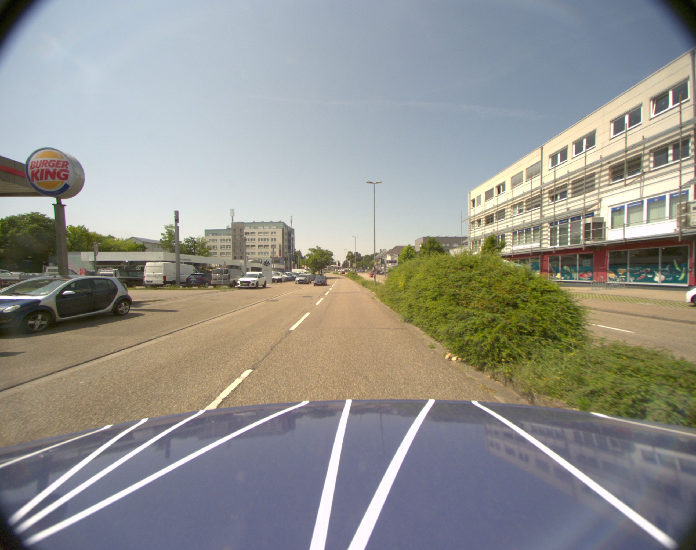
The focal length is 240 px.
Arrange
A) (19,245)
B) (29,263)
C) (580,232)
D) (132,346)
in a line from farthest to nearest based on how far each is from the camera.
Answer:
1. (29,263)
2. (19,245)
3. (580,232)
4. (132,346)

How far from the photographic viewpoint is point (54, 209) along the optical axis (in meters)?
9.46

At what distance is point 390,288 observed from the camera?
9.77m

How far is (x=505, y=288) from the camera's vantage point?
4.31m

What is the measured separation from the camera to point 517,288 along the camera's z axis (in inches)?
170

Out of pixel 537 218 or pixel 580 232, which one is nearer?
pixel 580 232

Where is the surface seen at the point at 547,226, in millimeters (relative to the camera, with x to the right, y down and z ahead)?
(19590, -5056, 24136)

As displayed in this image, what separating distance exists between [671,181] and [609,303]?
9.94m

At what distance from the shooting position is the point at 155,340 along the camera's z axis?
21.8 feet

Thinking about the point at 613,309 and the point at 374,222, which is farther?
the point at 374,222

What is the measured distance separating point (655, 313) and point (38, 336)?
2062 cm

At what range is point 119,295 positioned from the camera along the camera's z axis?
8.86 meters

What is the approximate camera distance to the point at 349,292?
67.9 ft

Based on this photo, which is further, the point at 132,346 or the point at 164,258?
the point at 164,258

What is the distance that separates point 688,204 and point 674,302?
6360mm

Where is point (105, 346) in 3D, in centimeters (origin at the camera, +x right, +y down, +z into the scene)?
(-603, 170, 604)

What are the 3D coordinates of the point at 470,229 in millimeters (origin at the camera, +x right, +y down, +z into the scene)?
(19325, -7701, 39083)

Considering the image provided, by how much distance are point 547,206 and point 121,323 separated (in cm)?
3271

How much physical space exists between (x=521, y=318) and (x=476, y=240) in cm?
3870

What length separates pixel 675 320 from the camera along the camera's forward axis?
839 centimetres

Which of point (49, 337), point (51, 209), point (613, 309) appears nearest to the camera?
point (49, 337)

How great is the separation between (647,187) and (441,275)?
21339mm

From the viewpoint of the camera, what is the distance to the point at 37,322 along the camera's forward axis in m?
6.46
